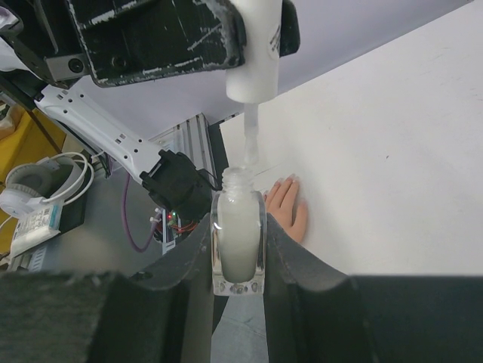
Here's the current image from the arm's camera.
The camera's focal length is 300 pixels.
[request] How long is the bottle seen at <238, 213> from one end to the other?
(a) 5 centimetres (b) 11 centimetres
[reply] (a)
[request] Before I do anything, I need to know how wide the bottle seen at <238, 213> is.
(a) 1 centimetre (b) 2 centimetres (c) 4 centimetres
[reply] (b)
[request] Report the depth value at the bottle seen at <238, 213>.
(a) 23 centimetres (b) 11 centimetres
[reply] (b)
